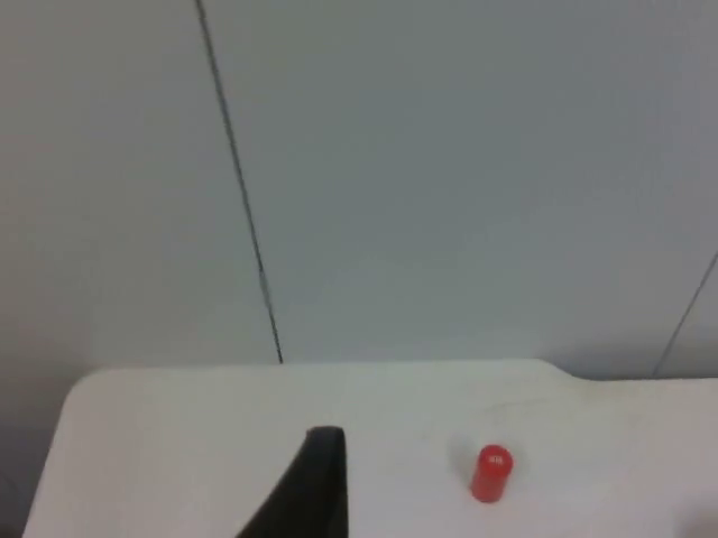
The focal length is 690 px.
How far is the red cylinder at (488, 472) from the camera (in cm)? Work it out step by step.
Real span ≈ 2.7 cm
Edges: (475, 468), (507, 479)
Span in pixels = √((507 - 475)² + (479 - 468)²) = 34 px
Depth = focal length · real span / span in pixels = 690 · 2.7 / 34 = 54.8 cm
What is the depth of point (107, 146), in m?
0.51
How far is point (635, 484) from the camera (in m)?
0.62
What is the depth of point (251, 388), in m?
0.70
